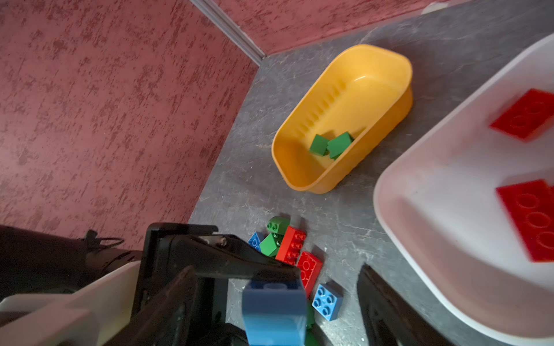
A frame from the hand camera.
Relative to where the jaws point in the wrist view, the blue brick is 0.4 inches down.
